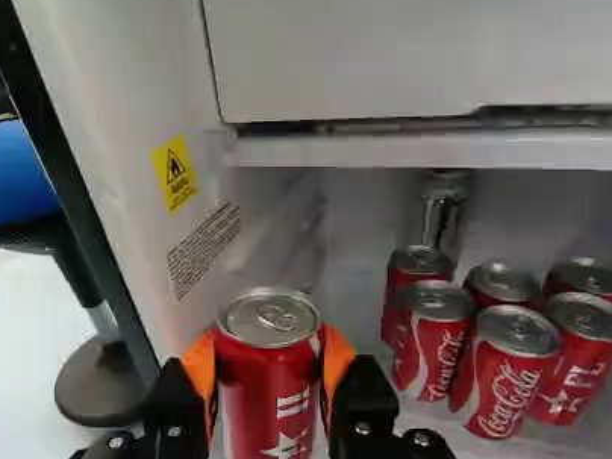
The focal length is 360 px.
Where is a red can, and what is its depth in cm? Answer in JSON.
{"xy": [593, 329], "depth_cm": 25.6}
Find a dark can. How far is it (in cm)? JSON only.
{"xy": [438, 306], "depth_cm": 29.0}
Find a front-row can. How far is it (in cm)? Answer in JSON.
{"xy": [509, 359], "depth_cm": 24.9}
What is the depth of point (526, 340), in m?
0.253
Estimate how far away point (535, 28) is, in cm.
13.6
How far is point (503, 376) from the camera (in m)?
0.256
